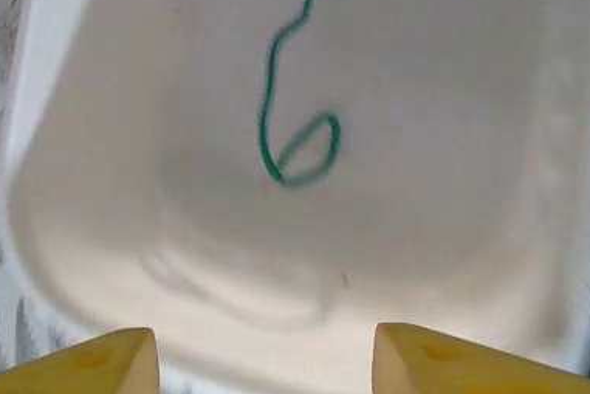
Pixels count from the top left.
| end effector centering move for the white tray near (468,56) | right 6.5 centimeters; up 1.1 centimeters |
| fingertips to the white tray along approach axis | 11.0 centimeters |
